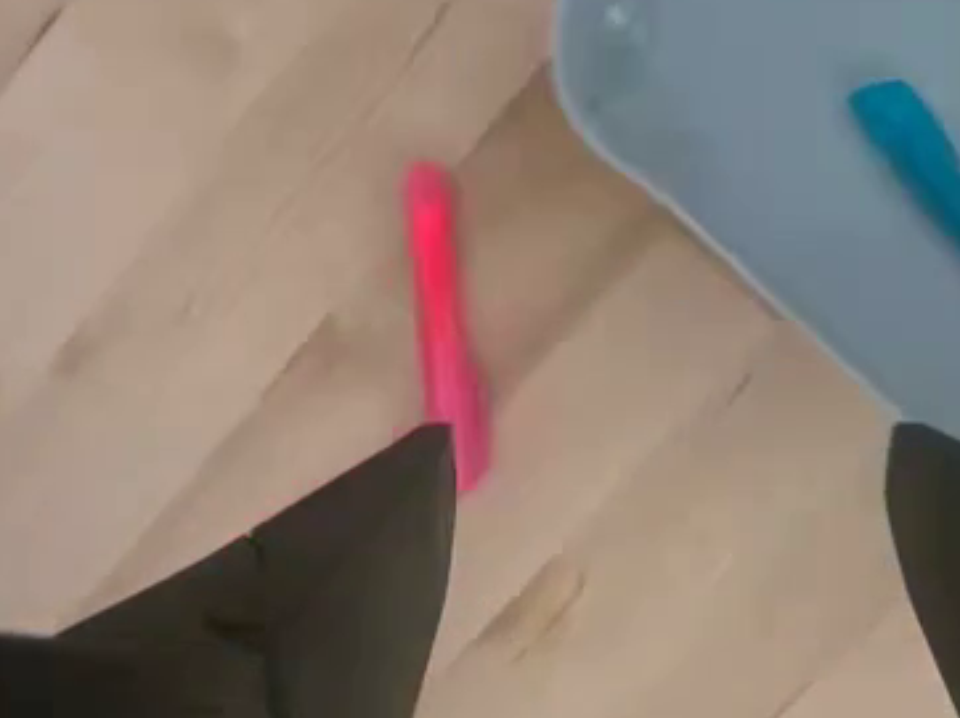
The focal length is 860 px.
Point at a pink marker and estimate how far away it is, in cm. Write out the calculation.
Position in the image: (454, 393)
Endpoints: (417, 165), (467, 488)
Size in pixels = sqrt((467 - 417)**2 + (488 - 165)**2) = 327 px
Real size ~ 8.8 cm
Distance from the camera = focal length * real size / size in pixels = 860 * 8.8 / 327 = 23.1 cm
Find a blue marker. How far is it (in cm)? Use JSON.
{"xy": [897, 120], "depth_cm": 21.7}
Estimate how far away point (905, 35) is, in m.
0.220
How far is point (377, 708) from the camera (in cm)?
7.7
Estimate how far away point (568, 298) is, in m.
0.231
